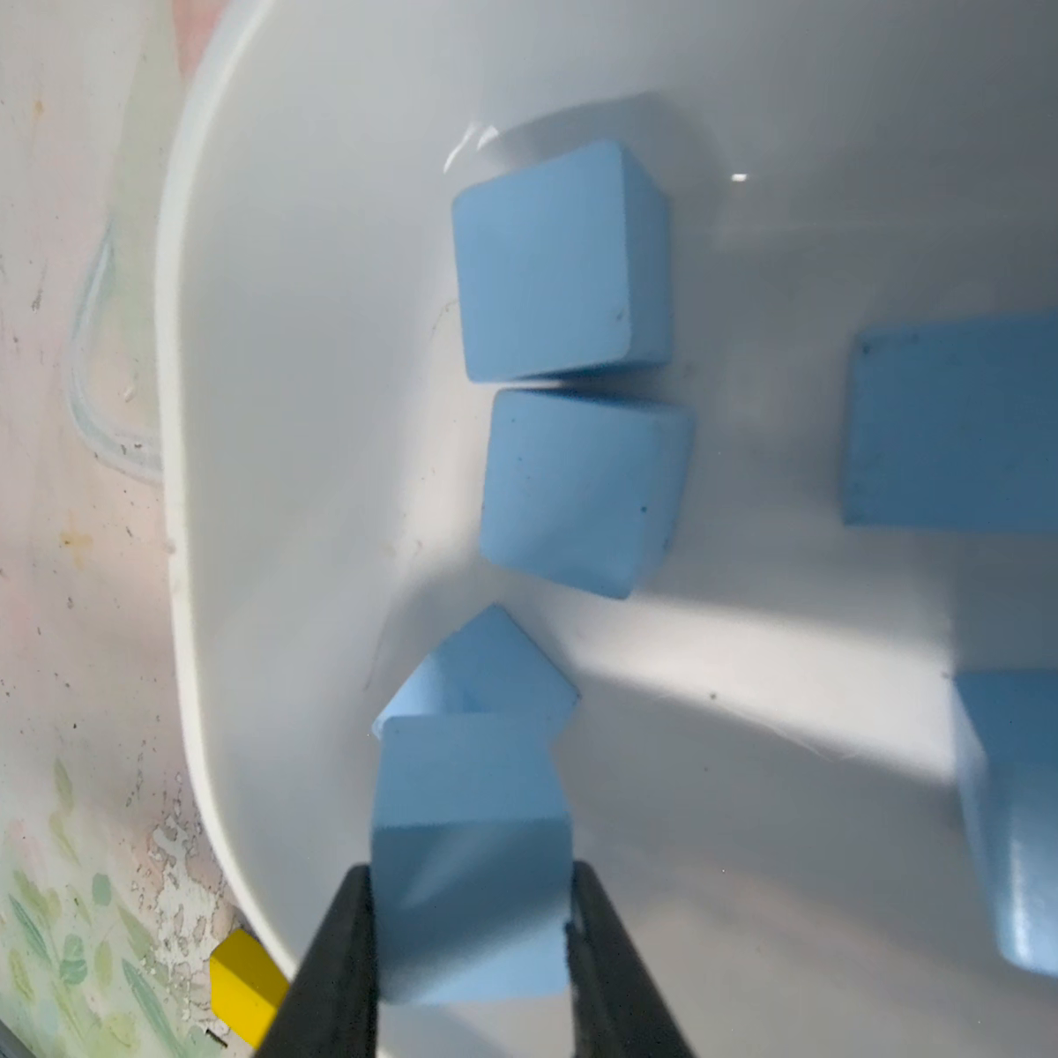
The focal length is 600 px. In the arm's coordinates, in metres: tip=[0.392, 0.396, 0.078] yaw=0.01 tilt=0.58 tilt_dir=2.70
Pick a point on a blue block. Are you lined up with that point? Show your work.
Blue block: pixel (468, 825)
Spot straight below the gripper: (462, 887)
Offset right in the picture ~ 0.006 m
Offset up in the picture ~ 0.018 m
Picture right, in the arm's axes = (cos(yaw), sin(yaw)) = (cos(0.01), sin(0.01)) = (1.000, 0.010)
Picture up, in the arm's axes = (-sin(yaw), cos(yaw)) = (-0.010, 1.000)
Move = offset right * picture right + offset up * picture up = 0.006 * (1.000, 0.010) + 0.018 * (-0.010, 1.000) = (0.006, 0.018) m
Goal = tip + move = (0.392, 0.396) + (0.006, 0.018) = (0.398, 0.414) m
Length of the move = sqrt(0.006**2 + 0.018**2) = 0.019 m
Lined up (within 0.02 m)? 0.019 < 0.02, so yes
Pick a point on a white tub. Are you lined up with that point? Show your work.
White tub: pixel (190, 459)
Spot straight below the gripper: (462, 887)
Offset right in the picture ~ -0.046 m
Offset up in the picture ~ 0.061 m
Picture right, in the arm's axes = (cos(yaw), sin(yaw)) = (cos(0.01), sin(0.01)) = (1.000, 0.010)
Picture up, in the arm's axes = (-sin(yaw), cos(yaw)) = (-0.010, 1.000)
Move = offset right * picture right + offset up * picture up = -0.046 * (1.000, 0.010) + 0.061 * (-0.010, 1.000) = (-0.047, 0.061) m
Goal = tip + move = (0.392, 0.396) + (-0.047, 0.061) = (0.345, 0.457) m
Length of the move = sqrt((-0.047)**2 + 0.061**2) = 0.077 m
Lined up (within 0.02 m)? 0.077 >= 0.02, so no
